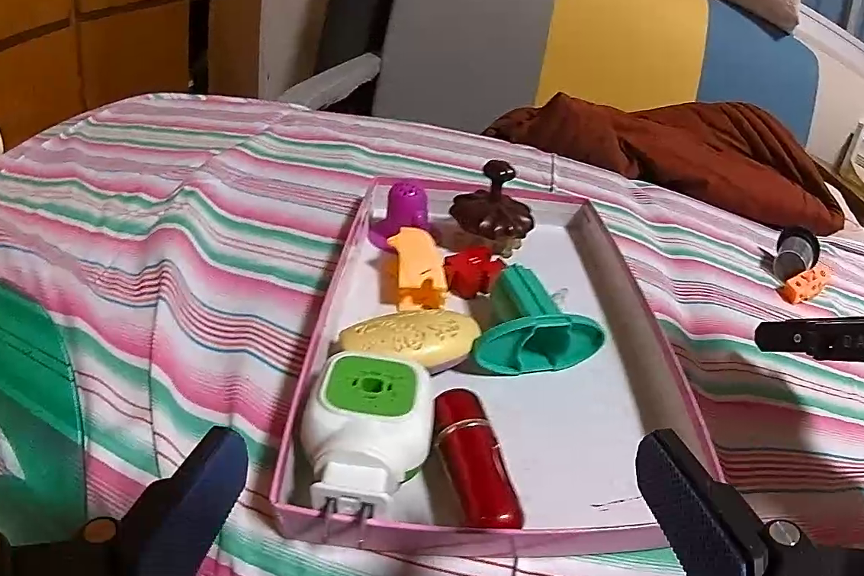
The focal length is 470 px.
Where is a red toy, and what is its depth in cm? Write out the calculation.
Position in the image: (472, 269)
Edges: (467, 248), (481, 293)
Span in pixels = √((481 - 467)² + (293 - 248)²) = 47 px
True span ≈ 3.3 cm
Distance from the camera = focal length · true span / span in pixels = 470 · 3.3 / 47 = 33.0 cm
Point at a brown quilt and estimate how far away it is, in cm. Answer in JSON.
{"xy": [730, 156], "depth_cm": 56.3}
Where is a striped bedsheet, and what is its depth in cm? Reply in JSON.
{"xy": [175, 231], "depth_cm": 30.1}
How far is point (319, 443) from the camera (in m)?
0.16
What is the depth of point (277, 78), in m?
1.37
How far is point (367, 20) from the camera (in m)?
1.06
